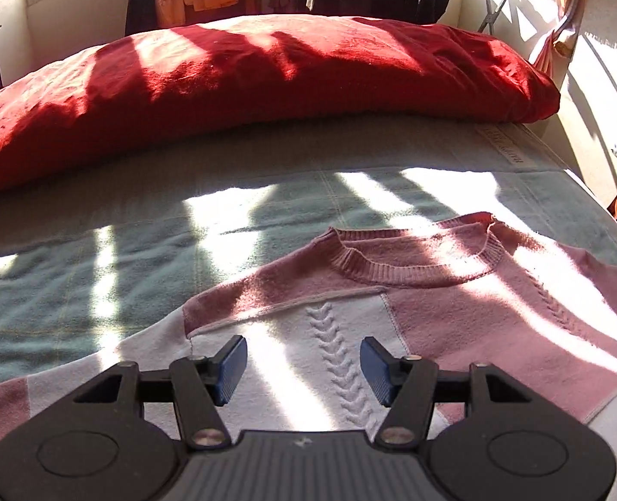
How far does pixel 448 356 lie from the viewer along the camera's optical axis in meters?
0.236

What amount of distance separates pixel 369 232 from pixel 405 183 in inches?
4.73

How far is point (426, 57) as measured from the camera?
1.712 ft

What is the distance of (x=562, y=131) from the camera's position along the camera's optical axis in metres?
1.263

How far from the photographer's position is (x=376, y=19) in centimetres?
72.7

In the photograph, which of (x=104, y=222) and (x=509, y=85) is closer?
(x=104, y=222)

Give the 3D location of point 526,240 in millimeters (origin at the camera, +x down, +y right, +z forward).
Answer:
(-16, 273, 335)

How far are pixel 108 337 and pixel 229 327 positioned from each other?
123 millimetres

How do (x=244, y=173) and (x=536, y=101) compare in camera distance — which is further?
(x=536, y=101)

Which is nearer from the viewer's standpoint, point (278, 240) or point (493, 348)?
point (493, 348)

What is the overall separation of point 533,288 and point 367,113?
40.4cm

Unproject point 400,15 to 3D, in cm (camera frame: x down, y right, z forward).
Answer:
(-125.8, 49.2, 131.4)

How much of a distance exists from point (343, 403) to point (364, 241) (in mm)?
167

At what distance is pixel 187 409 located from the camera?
68 millimetres

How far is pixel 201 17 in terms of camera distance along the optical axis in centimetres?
113.2

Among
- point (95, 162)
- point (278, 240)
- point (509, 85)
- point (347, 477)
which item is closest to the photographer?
point (347, 477)

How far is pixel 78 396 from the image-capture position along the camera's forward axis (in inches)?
2.48

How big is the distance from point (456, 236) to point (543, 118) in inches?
25.26

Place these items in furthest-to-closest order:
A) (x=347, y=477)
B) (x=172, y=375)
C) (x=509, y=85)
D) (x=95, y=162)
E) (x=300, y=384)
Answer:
(x=509, y=85) > (x=95, y=162) > (x=300, y=384) > (x=172, y=375) > (x=347, y=477)

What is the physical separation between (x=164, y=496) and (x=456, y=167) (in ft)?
1.682

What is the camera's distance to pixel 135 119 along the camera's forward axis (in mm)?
406

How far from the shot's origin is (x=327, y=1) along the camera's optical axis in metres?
1.007

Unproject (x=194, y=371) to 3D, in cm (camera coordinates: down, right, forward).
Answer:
(3.7, -3.5, 9.0)
